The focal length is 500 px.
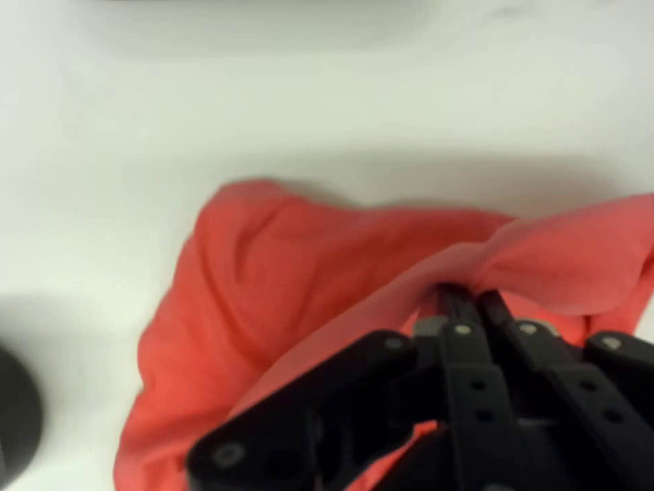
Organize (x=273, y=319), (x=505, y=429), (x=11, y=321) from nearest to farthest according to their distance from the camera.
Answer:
(x=505, y=429) < (x=273, y=319) < (x=11, y=321)

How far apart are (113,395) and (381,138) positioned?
0.260 m

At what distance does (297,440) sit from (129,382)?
31.0 centimetres

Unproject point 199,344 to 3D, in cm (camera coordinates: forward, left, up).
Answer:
(33.0, 8.1, -6.4)

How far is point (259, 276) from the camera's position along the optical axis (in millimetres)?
320

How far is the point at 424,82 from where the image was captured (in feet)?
1.096

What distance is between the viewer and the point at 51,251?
0.356m

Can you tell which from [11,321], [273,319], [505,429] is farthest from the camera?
[11,321]

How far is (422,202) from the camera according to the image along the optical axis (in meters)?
0.342

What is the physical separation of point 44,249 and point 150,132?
0.108m

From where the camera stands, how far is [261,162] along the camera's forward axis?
344 millimetres

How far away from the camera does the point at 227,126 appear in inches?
13.47

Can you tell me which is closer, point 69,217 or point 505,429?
point 505,429

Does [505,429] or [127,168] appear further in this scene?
[127,168]

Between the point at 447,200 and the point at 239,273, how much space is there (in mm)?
148

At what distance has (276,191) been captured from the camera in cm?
33.5

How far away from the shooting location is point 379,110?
33.7cm

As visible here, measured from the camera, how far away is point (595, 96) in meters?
0.330

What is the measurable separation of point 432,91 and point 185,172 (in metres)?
0.176

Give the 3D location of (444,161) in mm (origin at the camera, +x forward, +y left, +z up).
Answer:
(339, -81, 58)

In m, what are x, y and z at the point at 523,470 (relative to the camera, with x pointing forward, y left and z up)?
(0.072, -0.029, -0.033)

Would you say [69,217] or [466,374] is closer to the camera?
[466,374]
